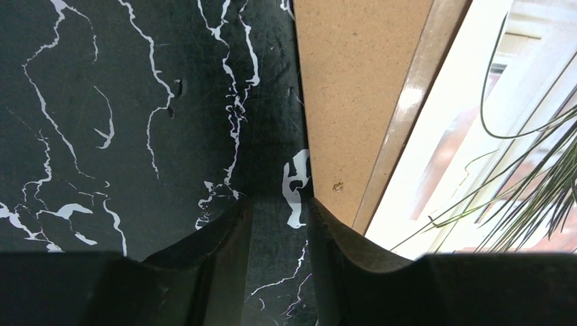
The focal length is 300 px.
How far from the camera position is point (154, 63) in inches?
4.16

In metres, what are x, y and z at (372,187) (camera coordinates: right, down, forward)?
(0.046, 0.011, 0.151)

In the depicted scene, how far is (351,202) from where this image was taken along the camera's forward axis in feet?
0.509

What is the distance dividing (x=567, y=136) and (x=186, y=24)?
0.183 metres

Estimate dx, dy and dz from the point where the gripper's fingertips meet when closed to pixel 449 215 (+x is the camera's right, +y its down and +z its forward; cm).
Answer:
(9.8, 1.1, 1.9)

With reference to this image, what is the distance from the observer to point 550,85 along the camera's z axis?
0.414ft

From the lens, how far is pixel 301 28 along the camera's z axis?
0.105 m

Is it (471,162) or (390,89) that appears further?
(471,162)

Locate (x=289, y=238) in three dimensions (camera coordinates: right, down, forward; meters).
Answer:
(0.004, 0.041, 0.169)

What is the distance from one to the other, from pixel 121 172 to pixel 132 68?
0.049 metres

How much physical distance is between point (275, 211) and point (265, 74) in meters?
0.073

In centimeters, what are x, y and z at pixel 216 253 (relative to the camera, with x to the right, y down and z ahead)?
(-1.8, 2.3, 7.7)

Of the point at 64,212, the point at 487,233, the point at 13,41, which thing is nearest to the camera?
the point at 13,41

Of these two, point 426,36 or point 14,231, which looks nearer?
point 426,36

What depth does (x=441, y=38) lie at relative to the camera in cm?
11.0

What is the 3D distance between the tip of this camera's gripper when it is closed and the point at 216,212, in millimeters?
33

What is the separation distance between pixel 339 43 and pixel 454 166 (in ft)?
0.289

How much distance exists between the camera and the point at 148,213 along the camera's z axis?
14.6 centimetres

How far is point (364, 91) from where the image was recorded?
0.394 feet

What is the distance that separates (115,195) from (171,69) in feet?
0.226

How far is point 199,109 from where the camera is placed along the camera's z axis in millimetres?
118

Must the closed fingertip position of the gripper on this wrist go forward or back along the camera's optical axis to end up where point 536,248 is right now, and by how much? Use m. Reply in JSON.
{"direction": "forward", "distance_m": 0.049}

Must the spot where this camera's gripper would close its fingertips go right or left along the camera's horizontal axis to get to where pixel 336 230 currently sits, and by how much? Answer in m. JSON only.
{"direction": "right", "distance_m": 0.020}

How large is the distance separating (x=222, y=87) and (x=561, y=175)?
18.7 centimetres

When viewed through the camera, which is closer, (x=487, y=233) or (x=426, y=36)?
(x=426, y=36)

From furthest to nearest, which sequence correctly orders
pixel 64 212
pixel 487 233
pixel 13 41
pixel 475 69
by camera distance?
pixel 487 233, pixel 64 212, pixel 475 69, pixel 13 41

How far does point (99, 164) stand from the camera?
4.98 inches
